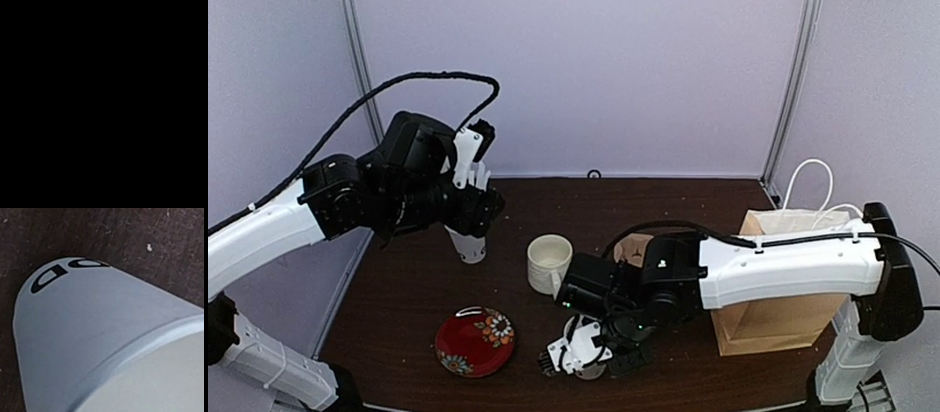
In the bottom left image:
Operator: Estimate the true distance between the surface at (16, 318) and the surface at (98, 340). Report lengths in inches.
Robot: 4
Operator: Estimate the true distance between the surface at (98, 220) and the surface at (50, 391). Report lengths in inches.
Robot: 5
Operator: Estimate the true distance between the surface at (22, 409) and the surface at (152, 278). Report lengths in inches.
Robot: 5
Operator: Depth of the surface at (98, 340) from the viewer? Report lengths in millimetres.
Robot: 94
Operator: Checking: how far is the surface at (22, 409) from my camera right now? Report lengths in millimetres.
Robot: 215
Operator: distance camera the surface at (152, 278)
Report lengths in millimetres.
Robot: 219
